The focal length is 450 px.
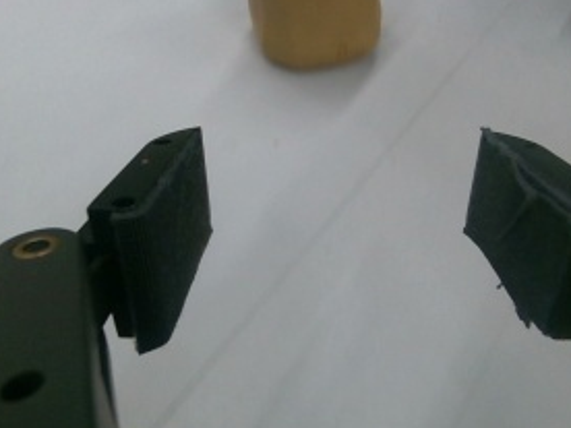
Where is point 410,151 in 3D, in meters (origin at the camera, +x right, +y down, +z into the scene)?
(0.069, -0.034, 0.245)

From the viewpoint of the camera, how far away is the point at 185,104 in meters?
0.263

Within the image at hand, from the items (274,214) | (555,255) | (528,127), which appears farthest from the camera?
(528,127)

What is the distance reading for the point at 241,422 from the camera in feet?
0.569

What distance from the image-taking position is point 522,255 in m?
0.090

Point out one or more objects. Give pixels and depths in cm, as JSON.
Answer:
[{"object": "cup", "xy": [315, 9], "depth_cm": 23.9}]

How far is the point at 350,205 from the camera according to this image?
0.741ft

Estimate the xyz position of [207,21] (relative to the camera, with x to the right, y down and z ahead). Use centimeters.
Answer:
(-5.2, -13.0, 30.4)

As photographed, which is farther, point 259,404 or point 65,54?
point 65,54

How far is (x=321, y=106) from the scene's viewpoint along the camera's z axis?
263 millimetres

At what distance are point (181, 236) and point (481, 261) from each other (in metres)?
0.164

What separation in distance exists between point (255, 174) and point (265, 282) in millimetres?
61

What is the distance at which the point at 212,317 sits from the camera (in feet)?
0.642

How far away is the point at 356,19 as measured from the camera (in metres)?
0.253

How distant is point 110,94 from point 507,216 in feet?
0.785

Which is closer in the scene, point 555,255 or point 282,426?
point 555,255

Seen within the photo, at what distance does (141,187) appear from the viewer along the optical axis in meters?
0.085

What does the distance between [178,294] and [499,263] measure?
7.0 centimetres
